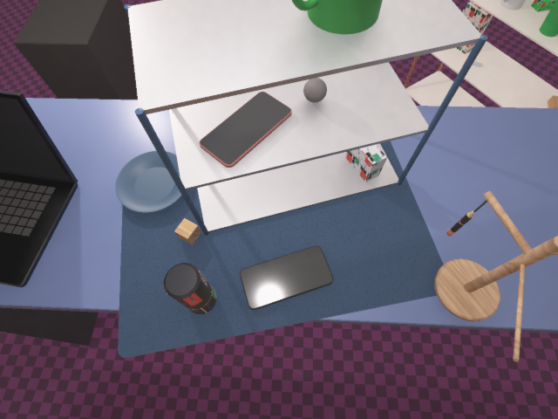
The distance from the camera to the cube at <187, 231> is 24.4 in.
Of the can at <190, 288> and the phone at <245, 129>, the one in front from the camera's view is the can.
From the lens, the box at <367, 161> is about 25.4 in away.
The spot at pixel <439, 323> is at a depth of 22.3 in.
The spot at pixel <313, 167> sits 28.0 in from the camera.
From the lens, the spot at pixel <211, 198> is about 26.8 in away.
